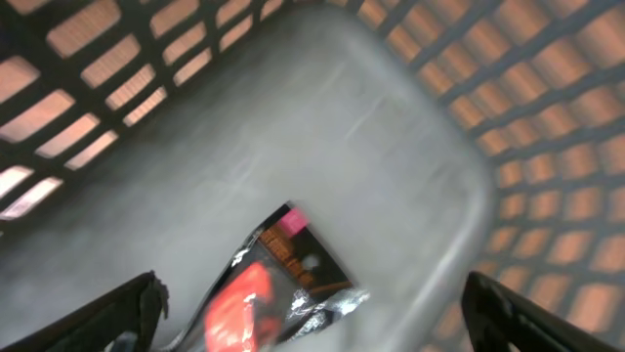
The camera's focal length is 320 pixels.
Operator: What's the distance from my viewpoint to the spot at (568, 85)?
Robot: approximately 7.3 inches
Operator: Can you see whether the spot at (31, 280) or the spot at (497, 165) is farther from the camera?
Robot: the spot at (497, 165)
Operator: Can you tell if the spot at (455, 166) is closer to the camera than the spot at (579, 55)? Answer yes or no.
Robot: no
